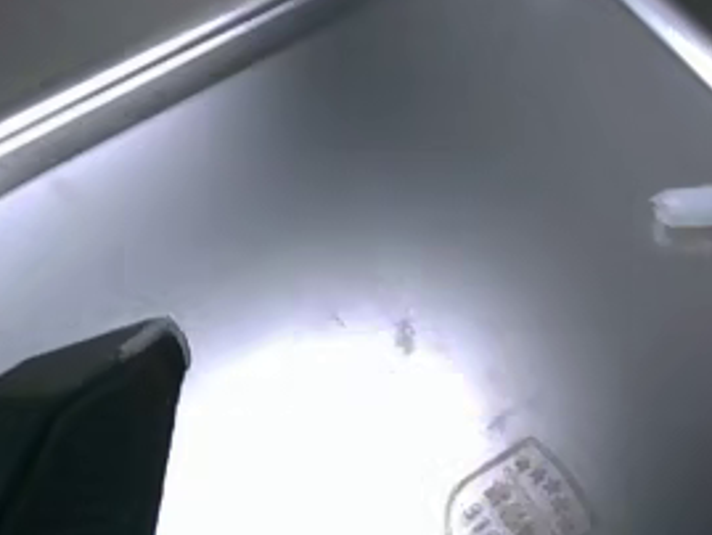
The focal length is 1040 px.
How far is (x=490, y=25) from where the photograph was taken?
23.2 centimetres

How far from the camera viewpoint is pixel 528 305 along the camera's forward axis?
0.192 metres

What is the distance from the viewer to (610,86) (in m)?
0.217

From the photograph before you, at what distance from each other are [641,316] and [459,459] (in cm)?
4.3

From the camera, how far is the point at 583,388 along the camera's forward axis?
0.181 metres

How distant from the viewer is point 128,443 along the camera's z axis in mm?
87

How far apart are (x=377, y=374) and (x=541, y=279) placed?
36 millimetres

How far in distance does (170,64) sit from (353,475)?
108 mm

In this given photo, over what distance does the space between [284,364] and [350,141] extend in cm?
5.4

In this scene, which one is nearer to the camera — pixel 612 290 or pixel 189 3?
pixel 612 290

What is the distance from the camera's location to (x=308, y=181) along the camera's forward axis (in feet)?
0.717

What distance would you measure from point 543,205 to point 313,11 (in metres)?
0.078

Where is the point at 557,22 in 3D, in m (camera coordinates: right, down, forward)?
(0.045, -0.055, 0.229)

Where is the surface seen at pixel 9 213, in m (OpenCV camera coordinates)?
(-0.072, -0.011, 0.226)

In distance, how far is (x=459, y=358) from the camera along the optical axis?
0.620 feet

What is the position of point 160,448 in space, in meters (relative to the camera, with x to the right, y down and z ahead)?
(-0.018, 0.016, 0.096)

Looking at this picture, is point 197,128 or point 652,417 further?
point 197,128

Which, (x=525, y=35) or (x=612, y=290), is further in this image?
(x=525, y=35)

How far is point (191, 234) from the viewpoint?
216 mm

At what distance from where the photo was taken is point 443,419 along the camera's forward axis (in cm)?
18.3

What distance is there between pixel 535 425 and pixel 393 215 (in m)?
0.054
